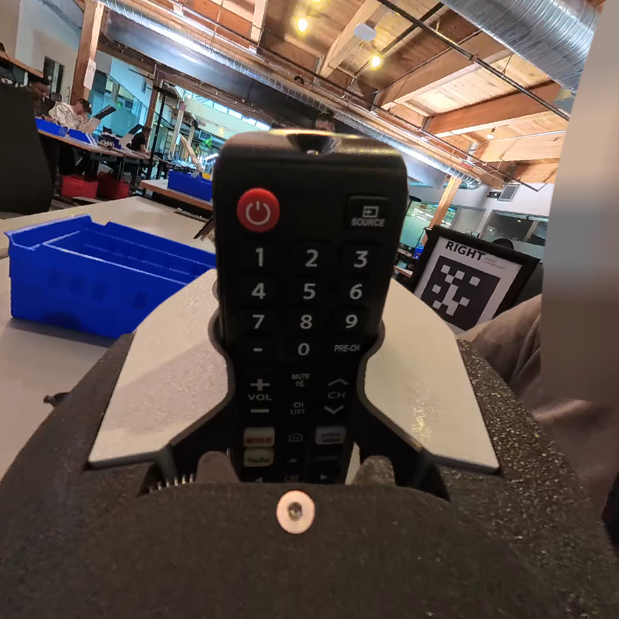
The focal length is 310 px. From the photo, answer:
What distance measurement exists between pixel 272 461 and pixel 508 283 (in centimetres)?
79.5

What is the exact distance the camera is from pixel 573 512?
0.189ft

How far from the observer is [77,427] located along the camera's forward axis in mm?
65

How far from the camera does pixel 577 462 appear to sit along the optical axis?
289 mm

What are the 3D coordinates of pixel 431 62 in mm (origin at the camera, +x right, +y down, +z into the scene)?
(1719, -3510, 4296)

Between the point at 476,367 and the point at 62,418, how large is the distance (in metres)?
0.10

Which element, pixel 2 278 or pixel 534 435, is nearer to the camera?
pixel 534 435

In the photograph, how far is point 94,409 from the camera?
0.225 feet

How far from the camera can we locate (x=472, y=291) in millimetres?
794

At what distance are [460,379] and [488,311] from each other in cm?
79.7

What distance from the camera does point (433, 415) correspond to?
7.2cm

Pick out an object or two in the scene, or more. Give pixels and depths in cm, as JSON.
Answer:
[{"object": "blue plastic bin", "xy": [87, 274], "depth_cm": 35.2}, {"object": "black remote", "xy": [307, 282], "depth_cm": 7.9}]

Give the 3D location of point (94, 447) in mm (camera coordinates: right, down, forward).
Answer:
(-42, 27, 62)

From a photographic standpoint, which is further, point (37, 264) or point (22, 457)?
point (37, 264)

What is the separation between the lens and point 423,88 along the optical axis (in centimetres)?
437.5

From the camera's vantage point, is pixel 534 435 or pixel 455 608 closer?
pixel 455 608

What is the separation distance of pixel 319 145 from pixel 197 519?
0.247ft

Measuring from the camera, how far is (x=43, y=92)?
3.37 metres
